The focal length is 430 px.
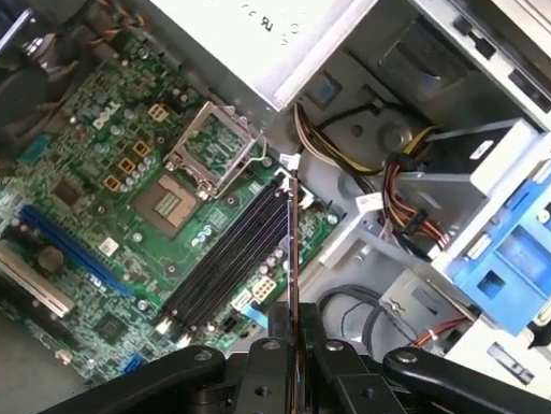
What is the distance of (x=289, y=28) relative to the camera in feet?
0.664

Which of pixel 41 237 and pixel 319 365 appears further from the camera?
pixel 41 237

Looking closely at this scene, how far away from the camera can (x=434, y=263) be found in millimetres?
216

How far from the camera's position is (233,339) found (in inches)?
14.20

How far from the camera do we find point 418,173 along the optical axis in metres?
0.284

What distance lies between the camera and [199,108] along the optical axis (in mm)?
342

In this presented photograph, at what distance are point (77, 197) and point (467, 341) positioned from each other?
297mm

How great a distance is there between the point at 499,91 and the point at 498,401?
0.167m

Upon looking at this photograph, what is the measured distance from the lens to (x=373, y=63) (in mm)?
340

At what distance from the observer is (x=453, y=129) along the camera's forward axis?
1.024 ft

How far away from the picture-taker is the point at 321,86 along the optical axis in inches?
14.00

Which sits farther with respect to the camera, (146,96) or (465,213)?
(146,96)

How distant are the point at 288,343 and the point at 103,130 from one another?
0.277 meters

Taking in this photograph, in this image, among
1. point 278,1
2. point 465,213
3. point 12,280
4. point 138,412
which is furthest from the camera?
point 12,280

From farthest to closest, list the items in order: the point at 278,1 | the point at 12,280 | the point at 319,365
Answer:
the point at 12,280
the point at 278,1
the point at 319,365

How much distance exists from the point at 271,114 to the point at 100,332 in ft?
0.811

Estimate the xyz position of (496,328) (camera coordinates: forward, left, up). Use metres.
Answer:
(0.220, -0.113, -0.062)

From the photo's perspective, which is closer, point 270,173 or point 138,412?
point 138,412

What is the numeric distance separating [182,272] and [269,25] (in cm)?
22.1

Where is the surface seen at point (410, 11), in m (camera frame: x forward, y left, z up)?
(0.206, -0.066, 0.095)

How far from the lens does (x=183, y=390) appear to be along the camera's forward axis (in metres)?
0.101

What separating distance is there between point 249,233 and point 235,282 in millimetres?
42

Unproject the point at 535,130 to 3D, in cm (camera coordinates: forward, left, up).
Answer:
(21.3, -12.9, 3.8)
